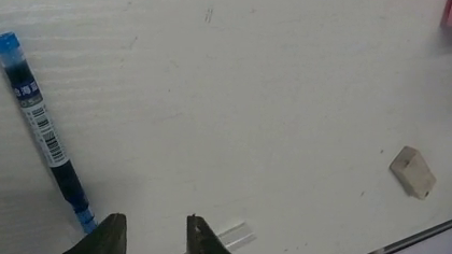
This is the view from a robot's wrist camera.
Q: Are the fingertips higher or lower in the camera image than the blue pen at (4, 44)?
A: lower
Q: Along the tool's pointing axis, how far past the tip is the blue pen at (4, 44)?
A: about 5.6 cm
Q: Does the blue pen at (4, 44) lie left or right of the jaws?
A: left
